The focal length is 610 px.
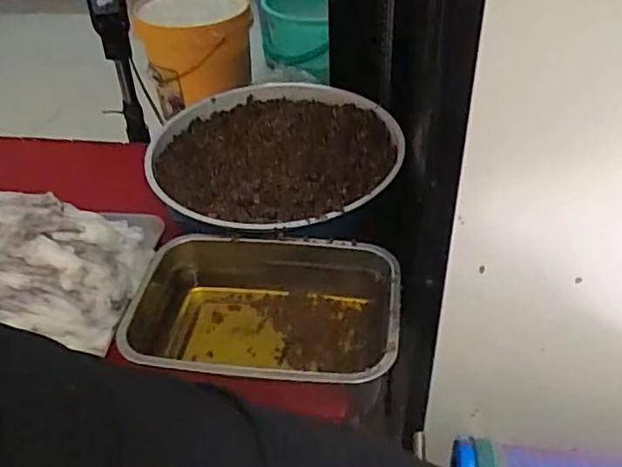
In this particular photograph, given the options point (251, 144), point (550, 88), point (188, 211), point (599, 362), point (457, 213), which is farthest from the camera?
point (251, 144)

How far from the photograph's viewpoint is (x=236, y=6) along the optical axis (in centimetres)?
135.6

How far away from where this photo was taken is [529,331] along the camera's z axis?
489mm

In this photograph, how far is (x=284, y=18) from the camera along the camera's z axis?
1.396 meters

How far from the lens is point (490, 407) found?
0.558 m

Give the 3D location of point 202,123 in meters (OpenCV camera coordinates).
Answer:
(-0.123, -0.125, 0.697)

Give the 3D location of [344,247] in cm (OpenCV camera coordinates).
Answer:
(2.9, 1.3, 53.3)

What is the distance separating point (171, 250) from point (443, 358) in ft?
0.844

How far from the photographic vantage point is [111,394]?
0.252m

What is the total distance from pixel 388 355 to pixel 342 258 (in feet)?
0.402

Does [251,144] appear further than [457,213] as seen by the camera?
Yes

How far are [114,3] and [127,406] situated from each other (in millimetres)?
797

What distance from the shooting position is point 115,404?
0.834ft

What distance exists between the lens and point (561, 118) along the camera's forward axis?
374 millimetres

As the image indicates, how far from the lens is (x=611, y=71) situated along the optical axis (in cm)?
35.2

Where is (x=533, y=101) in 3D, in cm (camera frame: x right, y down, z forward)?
(13.4, -7.9, 36.7)

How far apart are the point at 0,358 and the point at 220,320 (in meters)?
0.298

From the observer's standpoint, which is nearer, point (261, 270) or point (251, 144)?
point (261, 270)

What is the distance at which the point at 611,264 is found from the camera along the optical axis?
0.436 meters

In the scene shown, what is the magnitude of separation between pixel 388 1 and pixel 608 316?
46.1 centimetres

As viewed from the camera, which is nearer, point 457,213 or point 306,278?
point 457,213

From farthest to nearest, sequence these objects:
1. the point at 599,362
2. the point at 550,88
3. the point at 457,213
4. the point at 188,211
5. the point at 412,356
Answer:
the point at 412,356 > the point at 188,211 > the point at 599,362 > the point at 457,213 > the point at 550,88
